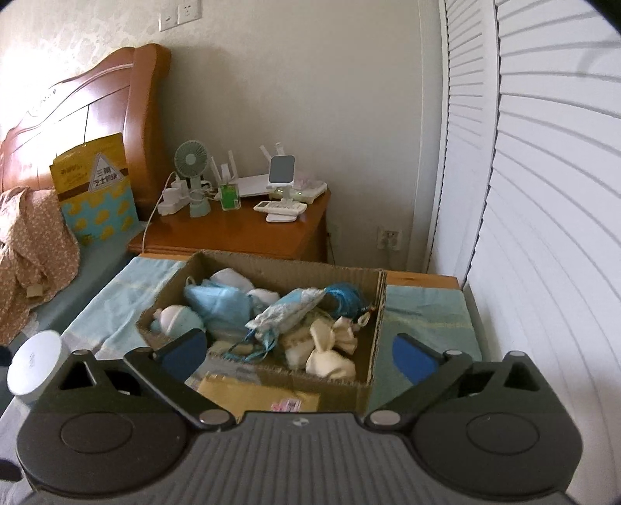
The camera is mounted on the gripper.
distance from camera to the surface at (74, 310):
54.4cm.
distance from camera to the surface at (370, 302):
30.4cm.
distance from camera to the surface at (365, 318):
28.1cm.
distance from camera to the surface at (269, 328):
25.6cm.
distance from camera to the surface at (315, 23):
61.2cm.
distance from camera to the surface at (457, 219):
57.3cm.
